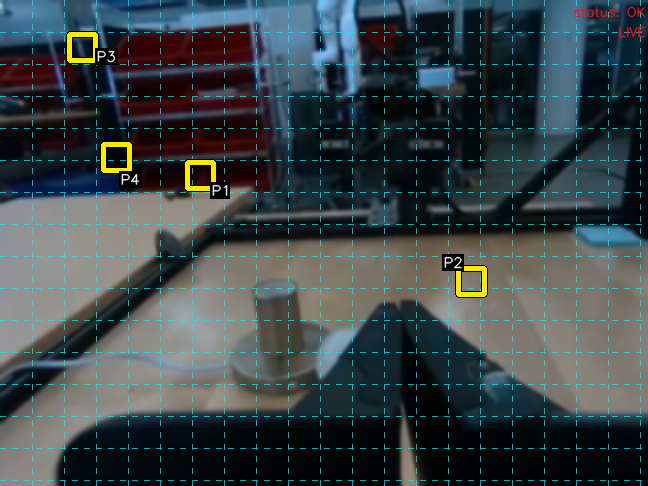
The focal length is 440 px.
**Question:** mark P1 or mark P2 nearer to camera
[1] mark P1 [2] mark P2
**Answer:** [2] mark P2

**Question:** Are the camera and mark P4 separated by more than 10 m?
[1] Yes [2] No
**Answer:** [2] No

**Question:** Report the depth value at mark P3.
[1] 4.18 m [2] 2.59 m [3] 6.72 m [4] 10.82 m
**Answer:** [1] 4.18 m

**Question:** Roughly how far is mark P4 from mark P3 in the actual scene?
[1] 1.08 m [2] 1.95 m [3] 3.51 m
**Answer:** [1] 1.08 m

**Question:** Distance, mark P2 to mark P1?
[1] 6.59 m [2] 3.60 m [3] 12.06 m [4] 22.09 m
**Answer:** [2] 3.60 m

